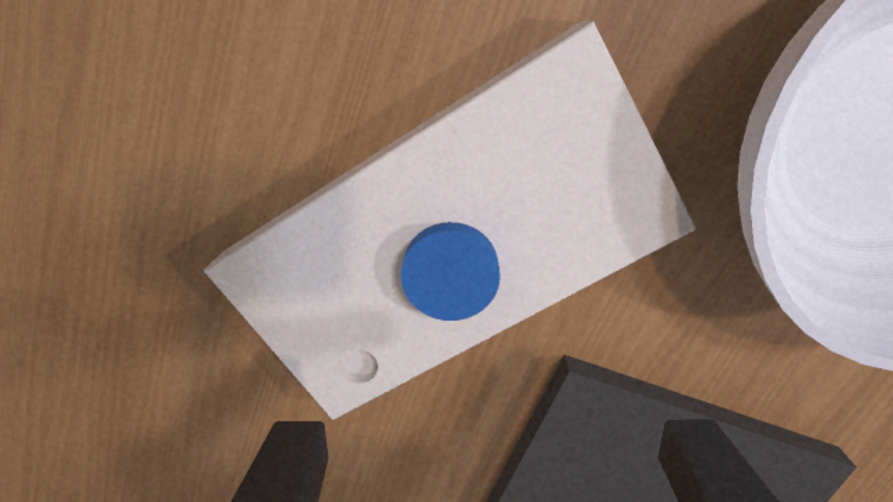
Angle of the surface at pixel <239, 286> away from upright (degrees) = 90 deg
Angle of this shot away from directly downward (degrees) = 23 deg
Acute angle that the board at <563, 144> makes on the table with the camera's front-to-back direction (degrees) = 54 deg
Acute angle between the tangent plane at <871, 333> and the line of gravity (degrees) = 18 deg
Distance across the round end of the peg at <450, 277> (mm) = 27mm
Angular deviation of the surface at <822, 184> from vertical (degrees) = 89 deg
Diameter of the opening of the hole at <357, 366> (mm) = 12mm
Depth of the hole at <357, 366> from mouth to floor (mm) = 4mm
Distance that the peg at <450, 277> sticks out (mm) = 7mm
